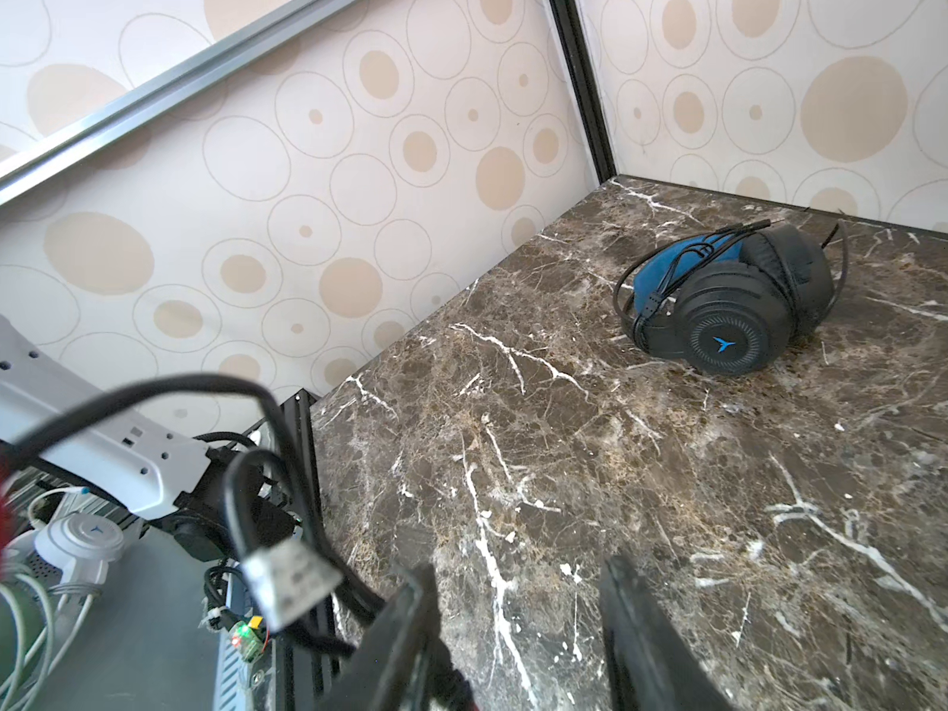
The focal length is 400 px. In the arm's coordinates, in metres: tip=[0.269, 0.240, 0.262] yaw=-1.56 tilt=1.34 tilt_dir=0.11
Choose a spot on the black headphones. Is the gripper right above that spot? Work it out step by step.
Black headphones: pixel (733, 290)
Going straight down, the gripper lands: below the picture
Error right in the picture ~ 0.138 m
Error up in the picture ~ 0.247 m
Picture right, in the arm's axes = (cos(yaw), sin(yaw)) = (cos(-1.56), sin(-1.56)) = (0.011, -1.000)
Picture up, in the arm's axes = (-sin(yaw), cos(yaw)) = (1.000, 0.011)
Move = error right * picture right + error up * picture up = 0.138 * (0.011, -1.000) + 0.247 * (1.000, 0.011) = (0.249, -0.135) m
Goal = tip + move = (0.269, 0.240) + (0.249, -0.135) = (0.518, 0.105) m
Distance to move = sqrt(0.249**2 + (-0.135)**2) = 0.283 m
Lined up (within 0.02 m)? 0.283 >= 0.02, so no
